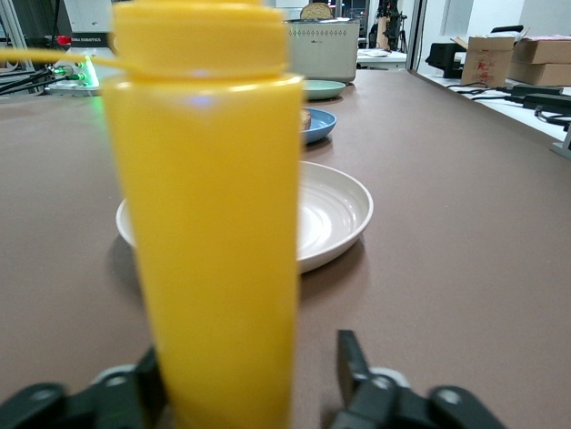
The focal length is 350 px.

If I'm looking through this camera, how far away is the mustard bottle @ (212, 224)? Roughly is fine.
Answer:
7 cm
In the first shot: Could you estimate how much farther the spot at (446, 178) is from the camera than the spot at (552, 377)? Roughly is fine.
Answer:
23 cm
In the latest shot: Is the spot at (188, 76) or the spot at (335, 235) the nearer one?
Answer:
The spot at (188, 76)
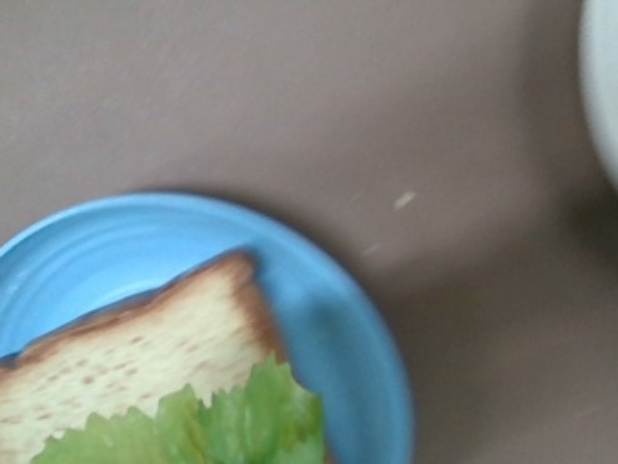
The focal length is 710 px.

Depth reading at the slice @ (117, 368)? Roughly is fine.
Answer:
28 cm
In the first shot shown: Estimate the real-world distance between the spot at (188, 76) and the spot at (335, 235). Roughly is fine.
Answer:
21 cm
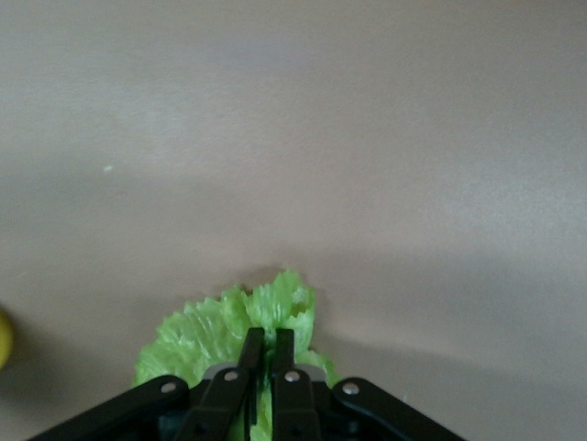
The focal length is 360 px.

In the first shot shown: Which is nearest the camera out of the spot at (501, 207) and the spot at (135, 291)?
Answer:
The spot at (135, 291)
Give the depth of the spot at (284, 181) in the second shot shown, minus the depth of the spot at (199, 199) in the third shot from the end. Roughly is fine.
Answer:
22 cm
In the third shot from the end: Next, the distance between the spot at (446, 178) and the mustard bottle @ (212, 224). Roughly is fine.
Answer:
37 cm
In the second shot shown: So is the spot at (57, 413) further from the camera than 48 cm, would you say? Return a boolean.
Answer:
False
